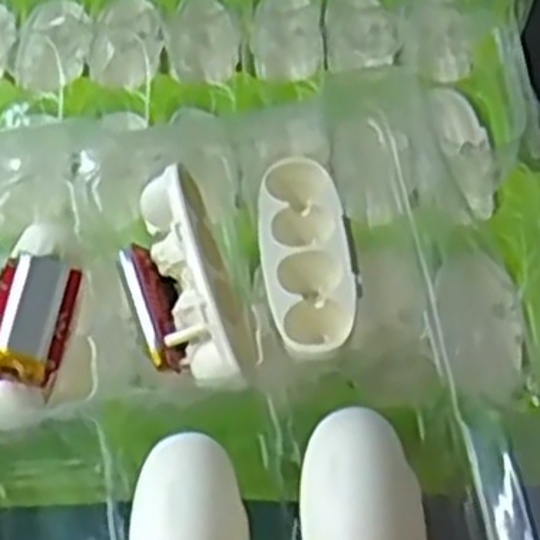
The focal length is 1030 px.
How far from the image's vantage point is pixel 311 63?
42.5 centimetres

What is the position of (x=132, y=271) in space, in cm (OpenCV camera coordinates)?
(-3.8, 0.1, 28.8)

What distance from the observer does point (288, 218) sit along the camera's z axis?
293 millimetres

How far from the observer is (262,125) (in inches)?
16.02

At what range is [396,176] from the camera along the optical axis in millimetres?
386

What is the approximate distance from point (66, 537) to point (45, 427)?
3.6 cm

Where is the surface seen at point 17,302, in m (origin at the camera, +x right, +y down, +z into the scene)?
(-0.067, 0.009, 0.275)

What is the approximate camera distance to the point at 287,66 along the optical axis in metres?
0.440

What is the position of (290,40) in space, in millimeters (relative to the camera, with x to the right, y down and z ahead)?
(8, -94, 443)

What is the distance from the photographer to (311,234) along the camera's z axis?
293 mm

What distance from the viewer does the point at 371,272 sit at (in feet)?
1.120

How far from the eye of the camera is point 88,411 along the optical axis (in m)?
0.260

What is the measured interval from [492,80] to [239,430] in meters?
0.176

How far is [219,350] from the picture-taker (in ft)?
0.902
